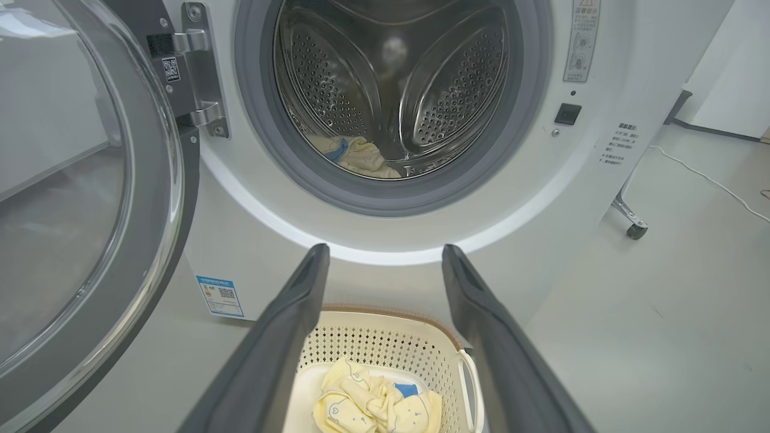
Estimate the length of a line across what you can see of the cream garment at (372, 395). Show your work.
Physical size ≈ 18.9 cm
Edge pixels: (322, 395), (438, 395)
Apparent size = 438 - 322 = 116 px
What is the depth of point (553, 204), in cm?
37.1
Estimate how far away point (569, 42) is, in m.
0.282
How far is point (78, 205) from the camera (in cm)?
23.4
